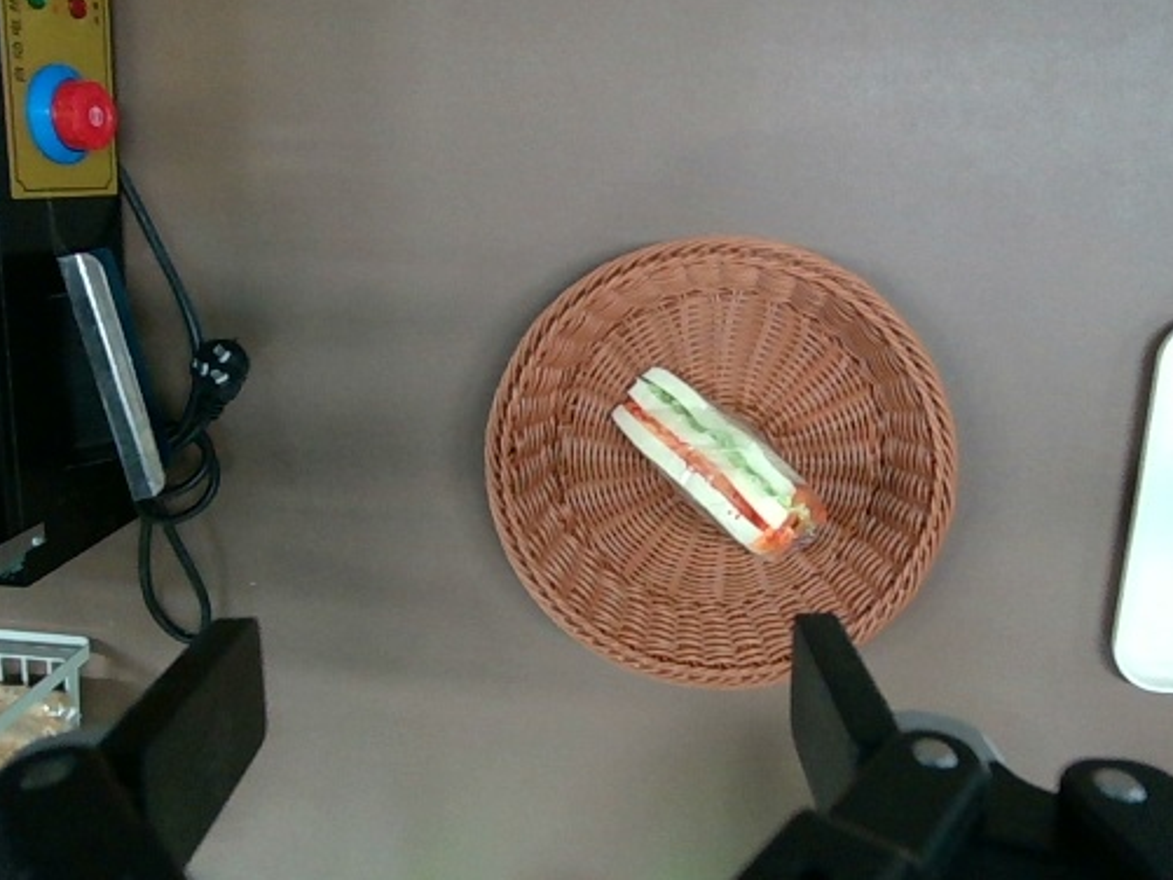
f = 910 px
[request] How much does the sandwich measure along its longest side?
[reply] ~0.143 m
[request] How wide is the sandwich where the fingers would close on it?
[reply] ~0.052 m
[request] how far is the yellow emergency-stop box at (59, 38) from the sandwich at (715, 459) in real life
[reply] ~0.463 m
